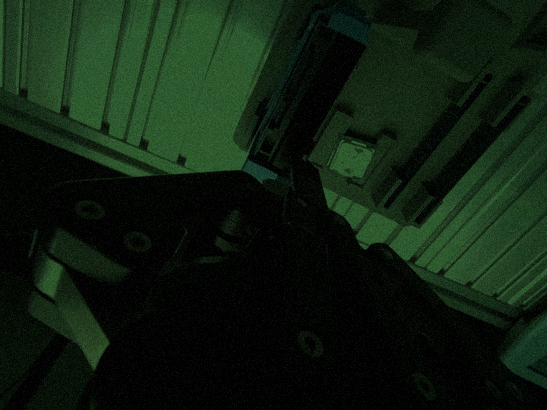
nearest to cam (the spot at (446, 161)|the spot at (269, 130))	The spot at (269, 130).
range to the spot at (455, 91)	0.277 metres.
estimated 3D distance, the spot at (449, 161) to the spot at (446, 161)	0.003 metres.
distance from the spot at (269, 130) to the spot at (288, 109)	0.013 metres.
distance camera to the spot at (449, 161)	0.316 metres.
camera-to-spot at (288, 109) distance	0.155 metres.
